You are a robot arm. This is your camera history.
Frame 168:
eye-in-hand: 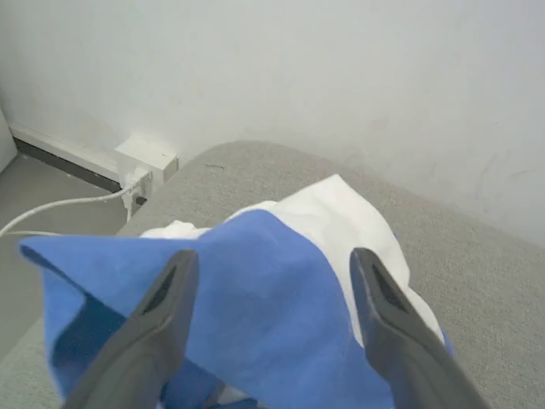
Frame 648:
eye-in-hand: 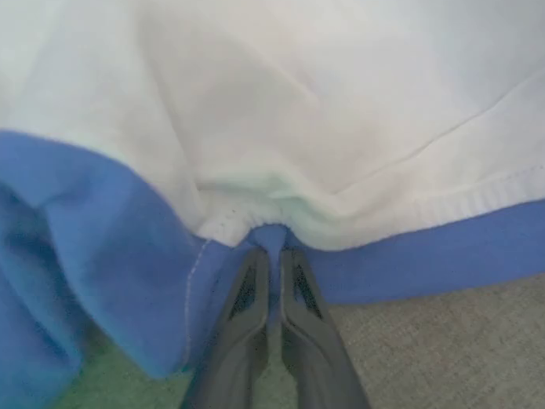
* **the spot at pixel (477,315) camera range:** 110 millimetres
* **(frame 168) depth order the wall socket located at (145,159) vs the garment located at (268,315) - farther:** the wall socket
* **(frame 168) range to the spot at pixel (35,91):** 784 millimetres
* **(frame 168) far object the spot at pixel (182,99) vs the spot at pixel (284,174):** the spot at pixel (182,99)
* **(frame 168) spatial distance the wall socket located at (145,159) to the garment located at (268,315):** 586 millimetres
